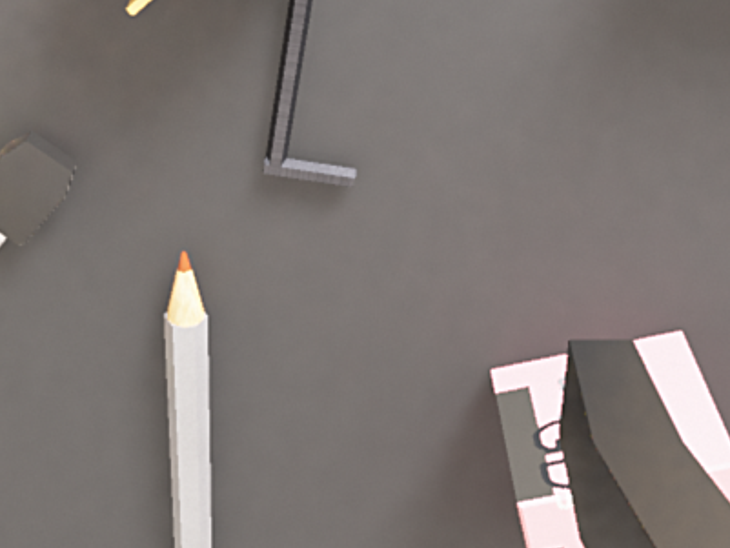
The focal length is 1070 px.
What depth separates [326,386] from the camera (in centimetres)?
25.7

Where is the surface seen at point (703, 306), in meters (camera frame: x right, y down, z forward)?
(0.079, 0.008, 0.247)

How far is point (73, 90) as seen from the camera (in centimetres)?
21.2

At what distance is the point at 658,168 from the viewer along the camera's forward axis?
0.740ft

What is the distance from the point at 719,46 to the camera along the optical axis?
210 mm

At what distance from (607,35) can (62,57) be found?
4.17 inches

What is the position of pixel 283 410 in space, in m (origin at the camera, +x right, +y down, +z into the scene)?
(-0.020, 0.033, 0.261)

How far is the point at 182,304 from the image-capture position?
23.3 centimetres

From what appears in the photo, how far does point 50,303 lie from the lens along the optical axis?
0.241 meters

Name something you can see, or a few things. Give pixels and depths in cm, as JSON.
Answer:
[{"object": "pencil", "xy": [190, 437], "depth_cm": 25.3}, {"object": "hex key", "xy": [290, 86], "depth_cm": 20.9}, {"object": "plug", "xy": [17, 192], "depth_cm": 21.7}]

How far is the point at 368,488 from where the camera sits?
10.93 inches

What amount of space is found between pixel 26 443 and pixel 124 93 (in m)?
0.100

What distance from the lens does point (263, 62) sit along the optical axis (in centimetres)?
21.0
